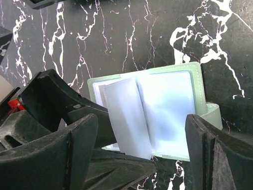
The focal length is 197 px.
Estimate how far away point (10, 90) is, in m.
0.162
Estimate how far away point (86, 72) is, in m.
0.276
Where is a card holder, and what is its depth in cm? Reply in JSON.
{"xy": [164, 106], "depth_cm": 21.1}
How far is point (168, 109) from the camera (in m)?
0.209
